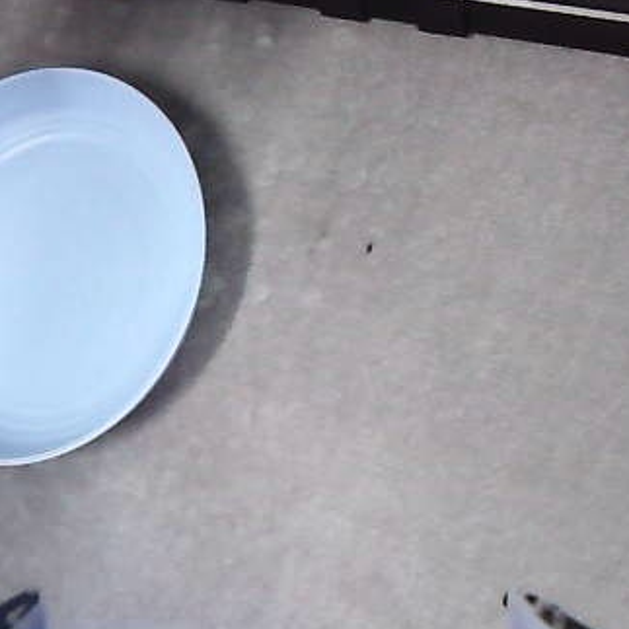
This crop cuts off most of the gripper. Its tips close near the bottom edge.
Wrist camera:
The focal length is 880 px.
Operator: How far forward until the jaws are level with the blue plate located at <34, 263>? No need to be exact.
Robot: About 34 cm.
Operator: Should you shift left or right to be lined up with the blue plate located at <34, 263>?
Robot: Left.
